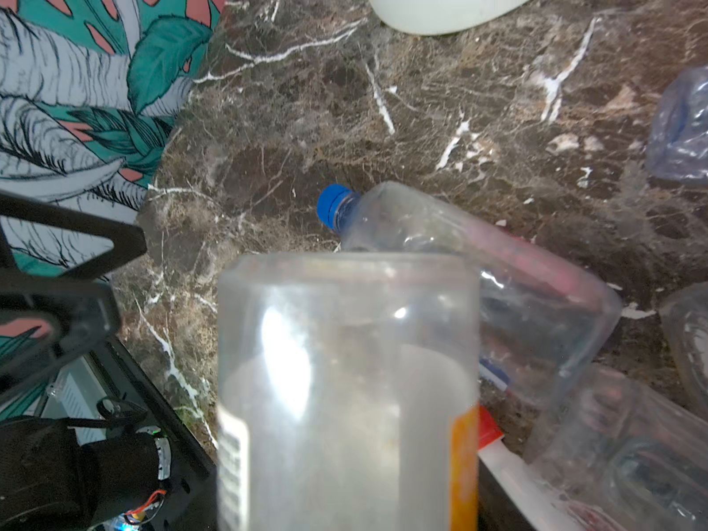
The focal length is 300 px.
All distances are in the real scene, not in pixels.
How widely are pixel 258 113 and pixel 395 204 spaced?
266mm

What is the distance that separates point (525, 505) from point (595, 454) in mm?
80

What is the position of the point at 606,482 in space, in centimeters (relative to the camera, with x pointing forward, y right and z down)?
(10.9, 9.3, 7.5)

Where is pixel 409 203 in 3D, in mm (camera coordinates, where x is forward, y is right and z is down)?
(172, 32, -33)

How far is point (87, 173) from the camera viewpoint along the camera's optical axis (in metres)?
0.427

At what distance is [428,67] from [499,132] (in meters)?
0.090

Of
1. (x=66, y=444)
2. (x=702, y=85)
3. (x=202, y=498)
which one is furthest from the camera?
(x=66, y=444)

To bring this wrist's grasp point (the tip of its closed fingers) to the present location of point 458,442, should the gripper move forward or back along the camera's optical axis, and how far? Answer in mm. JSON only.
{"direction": "back", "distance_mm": 35}

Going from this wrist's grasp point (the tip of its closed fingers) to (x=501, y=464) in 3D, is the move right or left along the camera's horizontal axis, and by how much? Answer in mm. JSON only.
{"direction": "right", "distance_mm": 38}

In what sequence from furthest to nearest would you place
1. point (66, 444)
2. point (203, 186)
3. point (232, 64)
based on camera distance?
point (232, 64), point (203, 186), point (66, 444)

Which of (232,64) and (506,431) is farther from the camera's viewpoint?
(232,64)

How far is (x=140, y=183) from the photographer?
19.08 inches

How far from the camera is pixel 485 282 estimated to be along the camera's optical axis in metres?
0.139

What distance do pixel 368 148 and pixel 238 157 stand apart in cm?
17.6

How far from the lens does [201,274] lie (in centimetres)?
34.1

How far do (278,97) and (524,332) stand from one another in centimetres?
33.9

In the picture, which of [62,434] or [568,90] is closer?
[568,90]

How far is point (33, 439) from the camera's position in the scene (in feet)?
0.695

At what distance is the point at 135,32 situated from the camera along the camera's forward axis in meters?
0.426

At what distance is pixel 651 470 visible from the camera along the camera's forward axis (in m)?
0.104

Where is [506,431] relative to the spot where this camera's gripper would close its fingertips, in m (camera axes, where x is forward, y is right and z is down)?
(0.082, 0.093, 0.038)

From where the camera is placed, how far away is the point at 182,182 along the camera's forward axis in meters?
0.401

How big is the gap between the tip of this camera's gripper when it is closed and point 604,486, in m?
0.100

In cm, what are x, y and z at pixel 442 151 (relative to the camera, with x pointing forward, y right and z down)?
(23.4, 6.8, -8.2)

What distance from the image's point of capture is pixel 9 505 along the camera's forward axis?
18.2 cm

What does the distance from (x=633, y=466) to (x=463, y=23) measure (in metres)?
0.281
